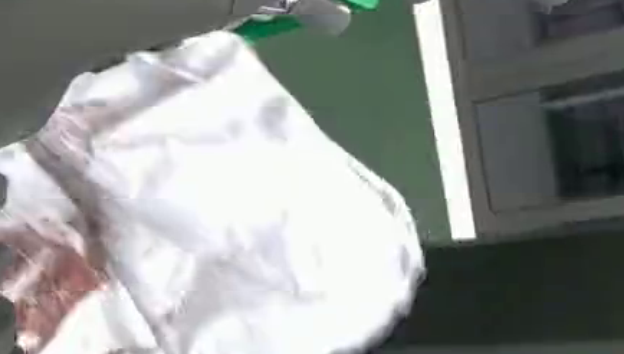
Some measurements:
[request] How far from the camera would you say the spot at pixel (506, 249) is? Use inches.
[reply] About 10.9 inches.
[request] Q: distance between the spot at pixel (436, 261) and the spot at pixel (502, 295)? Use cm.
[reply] Roughly 3.7 centimetres.
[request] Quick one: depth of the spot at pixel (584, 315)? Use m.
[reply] Maybe 0.255 metres.
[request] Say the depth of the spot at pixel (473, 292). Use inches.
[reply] The spot at pixel (473, 292) sits about 11.2 inches away.
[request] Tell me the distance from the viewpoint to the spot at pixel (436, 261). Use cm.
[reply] I'd say 29.7 centimetres.
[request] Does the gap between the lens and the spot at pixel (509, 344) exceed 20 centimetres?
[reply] Yes
